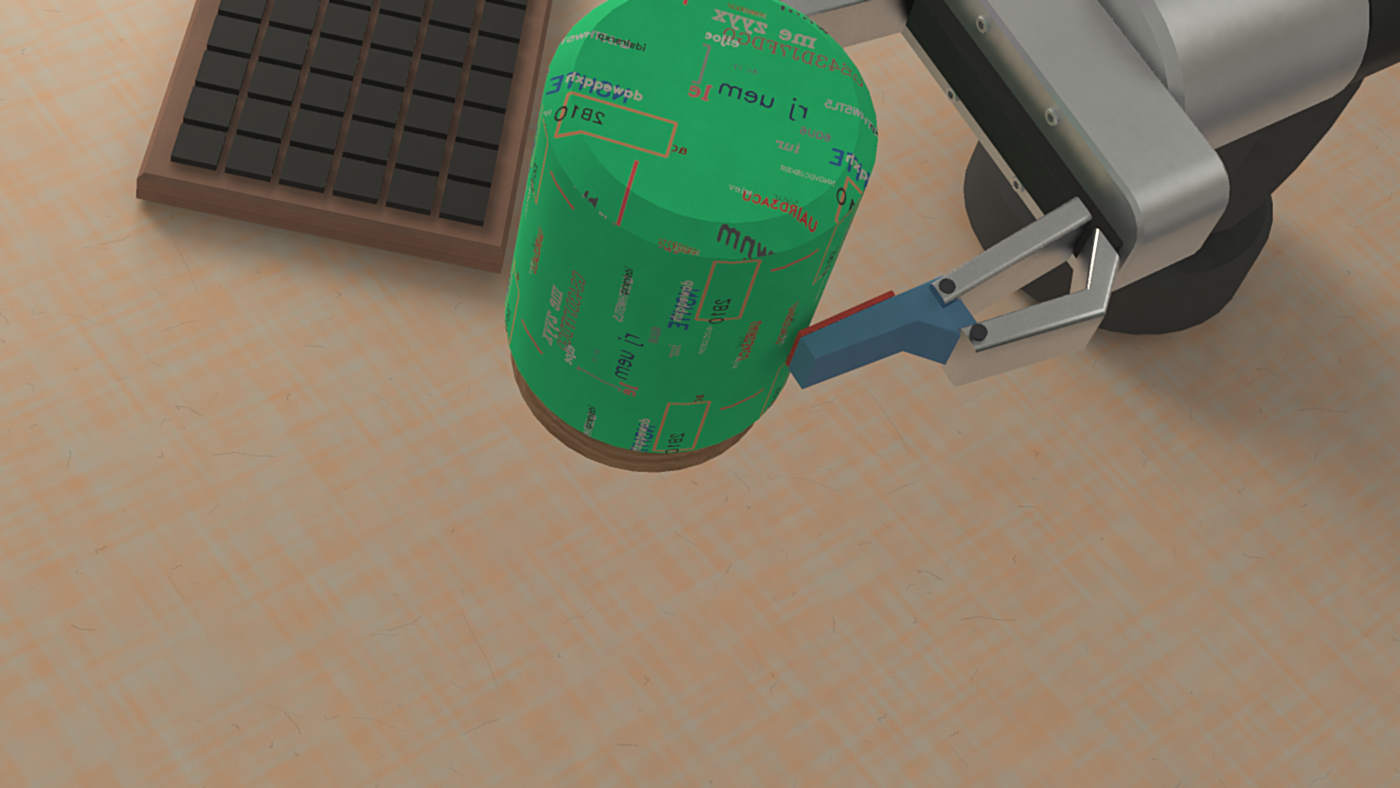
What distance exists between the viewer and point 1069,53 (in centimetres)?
62.4

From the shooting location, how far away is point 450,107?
33.17 inches

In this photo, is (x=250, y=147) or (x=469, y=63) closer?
(x=250, y=147)

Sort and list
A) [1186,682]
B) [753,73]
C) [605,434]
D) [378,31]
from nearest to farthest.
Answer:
[753,73] → [605,434] → [1186,682] → [378,31]

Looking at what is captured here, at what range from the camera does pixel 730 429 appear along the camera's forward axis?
0.616m

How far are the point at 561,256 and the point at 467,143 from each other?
288 millimetres

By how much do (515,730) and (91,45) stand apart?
12.47 inches

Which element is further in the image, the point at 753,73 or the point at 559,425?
the point at 559,425

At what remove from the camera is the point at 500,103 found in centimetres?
84.9

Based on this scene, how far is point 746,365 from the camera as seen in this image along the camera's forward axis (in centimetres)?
58.3

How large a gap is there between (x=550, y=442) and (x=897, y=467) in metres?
0.123

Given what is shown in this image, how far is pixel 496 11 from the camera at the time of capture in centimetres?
87.8

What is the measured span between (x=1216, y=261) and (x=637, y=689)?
0.931ft

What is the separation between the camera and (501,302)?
0.814 metres

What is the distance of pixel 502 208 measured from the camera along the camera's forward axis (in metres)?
0.822

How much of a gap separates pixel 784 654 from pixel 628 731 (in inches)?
2.43

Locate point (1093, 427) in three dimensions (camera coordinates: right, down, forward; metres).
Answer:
(0.144, 0.012, 0.838)

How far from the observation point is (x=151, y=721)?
0.687 m

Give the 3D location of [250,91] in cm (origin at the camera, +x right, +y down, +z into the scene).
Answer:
(-16.2, -10.9, 82.6)

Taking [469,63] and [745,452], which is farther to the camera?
[469,63]

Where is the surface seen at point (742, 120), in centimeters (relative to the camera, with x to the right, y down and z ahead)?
(1.0, -6.5, 54.4)

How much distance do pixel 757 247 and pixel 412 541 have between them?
0.252 meters

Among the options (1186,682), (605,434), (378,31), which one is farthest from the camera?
(378,31)
